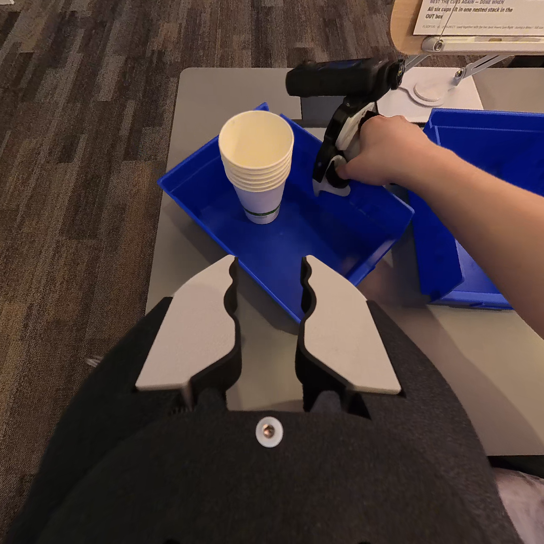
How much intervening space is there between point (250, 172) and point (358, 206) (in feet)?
0.603

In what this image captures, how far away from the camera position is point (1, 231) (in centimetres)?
120.4

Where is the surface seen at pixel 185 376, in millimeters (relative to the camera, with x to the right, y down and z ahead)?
(-24, 29, 64)

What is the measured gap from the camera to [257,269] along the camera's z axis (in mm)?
379

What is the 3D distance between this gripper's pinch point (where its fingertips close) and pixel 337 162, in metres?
0.232

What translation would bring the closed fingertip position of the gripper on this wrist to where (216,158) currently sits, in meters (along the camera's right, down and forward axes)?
(-0.086, -0.169, 0.211)

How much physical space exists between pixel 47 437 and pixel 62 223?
0.995 meters

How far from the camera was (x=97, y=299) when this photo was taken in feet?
3.582

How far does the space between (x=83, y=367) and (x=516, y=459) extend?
138.8 centimetres

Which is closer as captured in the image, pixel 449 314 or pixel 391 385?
pixel 391 385

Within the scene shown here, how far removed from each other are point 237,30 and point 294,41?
443mm

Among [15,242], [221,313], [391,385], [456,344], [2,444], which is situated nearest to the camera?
[391,385]

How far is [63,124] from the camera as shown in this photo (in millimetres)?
1433

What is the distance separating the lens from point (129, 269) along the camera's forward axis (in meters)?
1.138

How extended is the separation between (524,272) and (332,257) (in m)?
0.228

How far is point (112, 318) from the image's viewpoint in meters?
1.065

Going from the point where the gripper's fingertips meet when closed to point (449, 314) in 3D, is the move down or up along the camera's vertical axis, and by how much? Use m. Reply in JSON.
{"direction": "down", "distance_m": 0.076}

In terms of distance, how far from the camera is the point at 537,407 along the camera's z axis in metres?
0.325

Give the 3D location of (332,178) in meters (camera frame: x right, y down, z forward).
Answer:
(0.084, -0.130, 0.319)

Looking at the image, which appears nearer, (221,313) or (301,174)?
(221,313)

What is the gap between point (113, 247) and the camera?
1.175 meters

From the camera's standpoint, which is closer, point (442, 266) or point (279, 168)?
point (279, 168)

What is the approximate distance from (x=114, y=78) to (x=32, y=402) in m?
1.960

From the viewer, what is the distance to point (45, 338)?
3.404 ft

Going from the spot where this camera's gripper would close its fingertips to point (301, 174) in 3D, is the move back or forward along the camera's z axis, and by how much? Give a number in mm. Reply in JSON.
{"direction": "forward", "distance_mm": 258}

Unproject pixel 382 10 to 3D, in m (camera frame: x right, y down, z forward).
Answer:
(0.865, -2.045, 1.783)

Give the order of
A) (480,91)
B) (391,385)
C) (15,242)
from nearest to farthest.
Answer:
(391,385), (480,91), (15,242)
